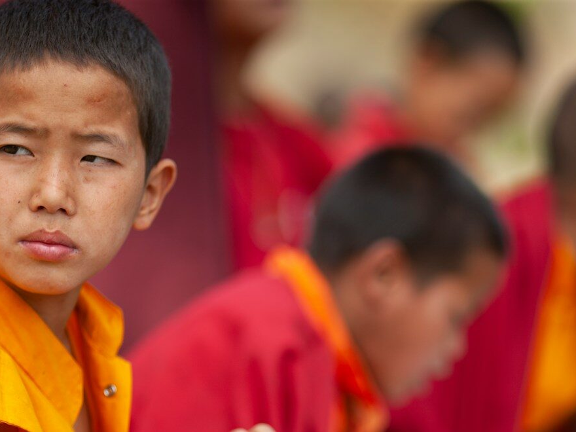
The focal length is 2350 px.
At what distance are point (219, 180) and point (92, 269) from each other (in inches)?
95.3

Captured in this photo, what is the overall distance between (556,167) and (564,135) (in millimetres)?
103

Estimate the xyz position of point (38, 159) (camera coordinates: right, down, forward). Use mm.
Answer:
(-216, -49, 2040)

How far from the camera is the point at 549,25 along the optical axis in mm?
15969

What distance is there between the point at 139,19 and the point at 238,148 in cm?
372

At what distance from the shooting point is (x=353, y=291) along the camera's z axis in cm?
406

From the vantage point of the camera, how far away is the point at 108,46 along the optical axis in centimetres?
210

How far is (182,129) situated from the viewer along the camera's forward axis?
436 cm

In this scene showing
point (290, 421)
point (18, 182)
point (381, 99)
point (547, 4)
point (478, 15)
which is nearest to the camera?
point (18, 182)

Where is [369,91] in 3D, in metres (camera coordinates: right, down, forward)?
(0.48, -0.73, 13.73)

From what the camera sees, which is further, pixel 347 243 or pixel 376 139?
pixel 376 139

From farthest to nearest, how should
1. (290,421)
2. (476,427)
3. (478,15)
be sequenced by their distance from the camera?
(478,15) > (476,427) > (290,421)

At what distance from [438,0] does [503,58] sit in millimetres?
6102

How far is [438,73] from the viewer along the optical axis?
8031mm

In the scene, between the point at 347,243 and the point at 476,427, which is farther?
the point at 476,427

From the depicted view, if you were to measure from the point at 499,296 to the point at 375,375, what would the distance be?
1.09 m

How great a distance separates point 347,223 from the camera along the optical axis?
416 centimetres

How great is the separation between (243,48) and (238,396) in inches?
106

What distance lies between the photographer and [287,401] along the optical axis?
11.2 feet

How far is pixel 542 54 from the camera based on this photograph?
15.9m

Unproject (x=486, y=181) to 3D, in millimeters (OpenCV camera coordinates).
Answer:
(873, -151, 10337)

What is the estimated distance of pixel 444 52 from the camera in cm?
805

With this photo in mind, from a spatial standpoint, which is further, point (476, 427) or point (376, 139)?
point (376, 139)
